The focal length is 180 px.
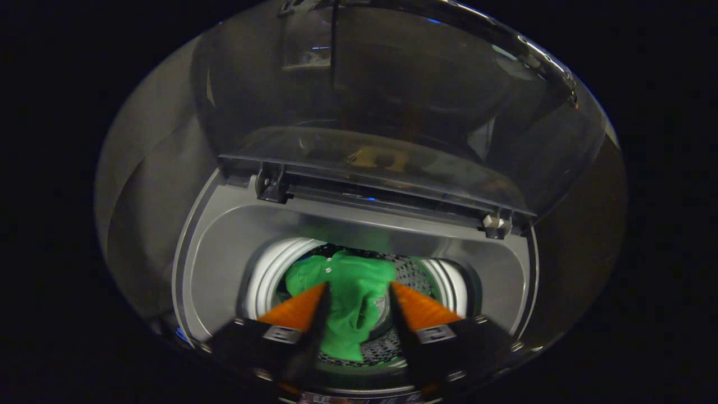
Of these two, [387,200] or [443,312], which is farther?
[387,200]

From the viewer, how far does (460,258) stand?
0.515ft

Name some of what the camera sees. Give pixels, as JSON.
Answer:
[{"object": "top-loading washing machine", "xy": [224, 264]}, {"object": "green garment", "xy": [351, 303]}, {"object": "white drum collar", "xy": [266, 274]}]

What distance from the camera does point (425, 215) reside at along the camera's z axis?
0.445ft

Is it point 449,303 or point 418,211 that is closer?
point 418,211

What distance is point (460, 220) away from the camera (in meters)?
0.137

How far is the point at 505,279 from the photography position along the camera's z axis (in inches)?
4.79

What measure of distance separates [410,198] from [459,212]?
4.5cm

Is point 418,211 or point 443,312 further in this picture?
point 418,211

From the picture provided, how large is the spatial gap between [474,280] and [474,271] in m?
0.014

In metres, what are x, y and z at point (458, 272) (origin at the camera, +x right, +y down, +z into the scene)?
(0.107, 0.082, 0.176)

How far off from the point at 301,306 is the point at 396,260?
0.377 feet

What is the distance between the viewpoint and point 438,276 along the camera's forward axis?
17.8 cm

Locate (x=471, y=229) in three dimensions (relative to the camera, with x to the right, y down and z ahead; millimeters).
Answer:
(89, 18, 132)

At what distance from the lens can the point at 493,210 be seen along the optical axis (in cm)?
12.7

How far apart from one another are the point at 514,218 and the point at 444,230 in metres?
0.080

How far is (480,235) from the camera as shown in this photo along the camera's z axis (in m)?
0.128

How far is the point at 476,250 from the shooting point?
0.137m
